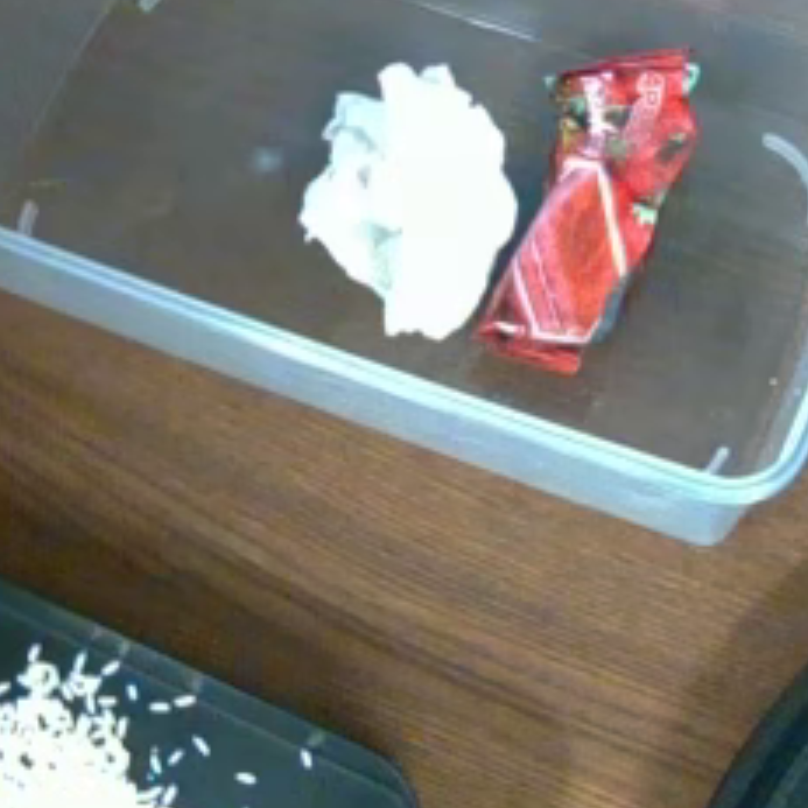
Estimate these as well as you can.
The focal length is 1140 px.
If the goal is to get the red wrapper farther from the photo's vertical midline, should I tap its right or left side? -> left
To set a sponge in the same half of the image as the red wrapper, should the robot put it in the left or right half? -> right
